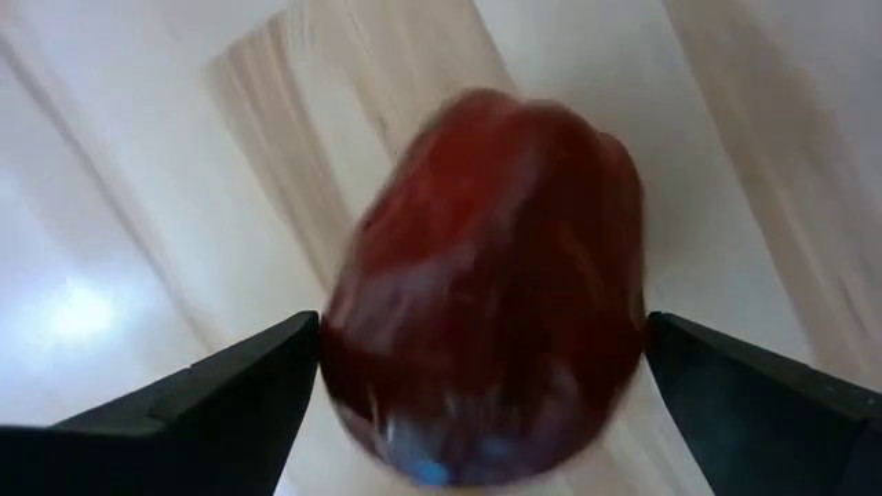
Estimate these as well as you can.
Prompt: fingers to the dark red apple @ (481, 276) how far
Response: Around 3.3 cm.

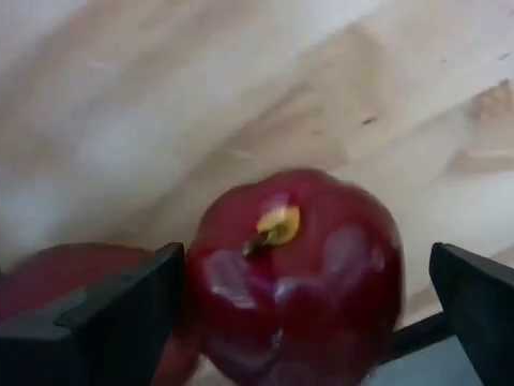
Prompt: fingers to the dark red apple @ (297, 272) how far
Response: Around 2.1 cm.

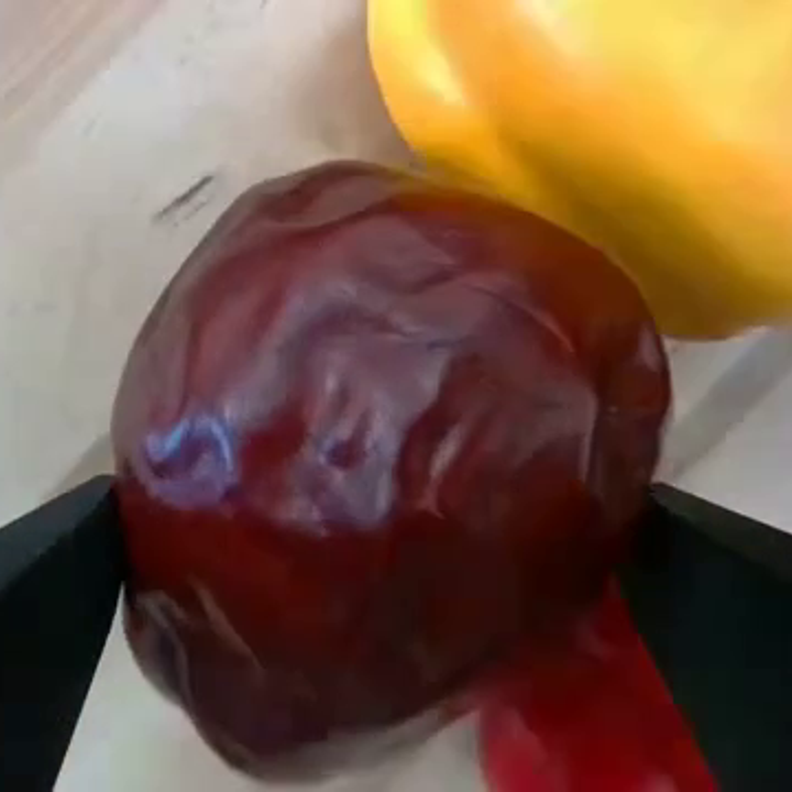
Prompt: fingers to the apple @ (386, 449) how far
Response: Around 3.3 cm.

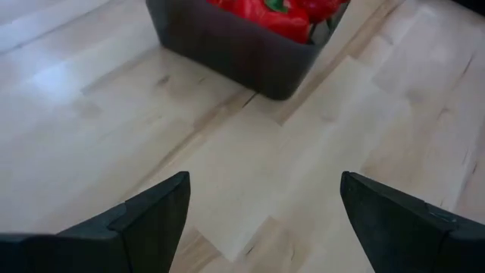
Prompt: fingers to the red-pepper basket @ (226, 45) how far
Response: Around 16.8 cm.

